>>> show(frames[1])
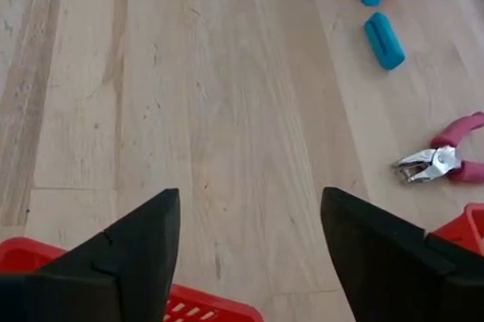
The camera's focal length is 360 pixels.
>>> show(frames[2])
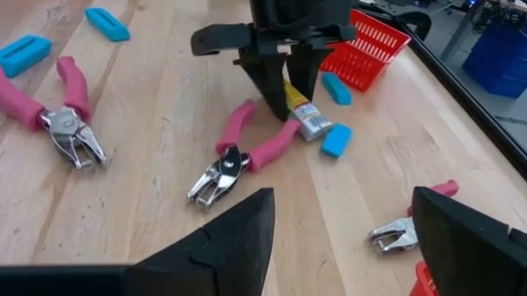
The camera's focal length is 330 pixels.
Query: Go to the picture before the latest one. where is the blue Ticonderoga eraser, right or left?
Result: right
